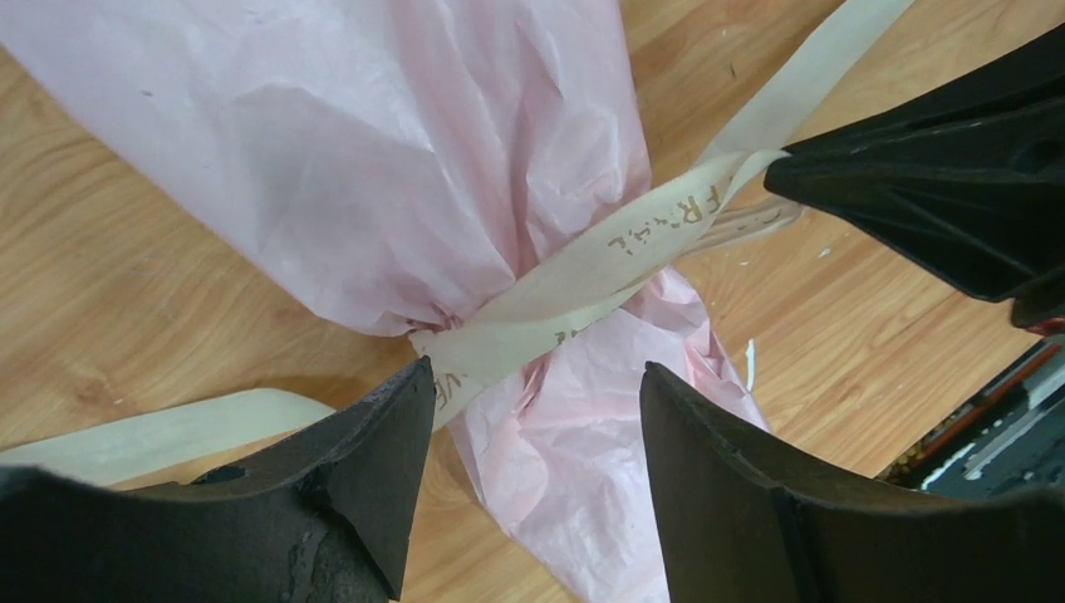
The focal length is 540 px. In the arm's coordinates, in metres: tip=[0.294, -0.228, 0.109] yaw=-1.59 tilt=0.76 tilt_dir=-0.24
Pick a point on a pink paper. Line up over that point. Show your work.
Pink paper: at (393, 138)
Where the gripper would land: (520, 348)
Gap right in the picture ≈ -0.038 m
Gap up in the picture ≈ 0.064 m
Picture right, in the arm's axes = (cos(yaw), sin(yaw)) = (cos(-1.59), sin(-1.59)) = (-0.019, -1.000)
Picture up, in the arm's axes = (-sin(yaw), cos(yaw)) = (1.000, -0.019)
Move = gap right · picture right + gap up · picture up = -0.038 · (-0.019, -1.000) + 0.064 · (1.000, -0.019) = (0.065, 0.037) m
Target = tip + move = (0.294, -0.228) + (0.065, 0.037) = (0.359, -0.191) m
Length of the move = √(0.065² + 0.037²) = 0.075 m
Lined up before moving (within 0.02 m)? 0.075 ≥ 0.02, so no
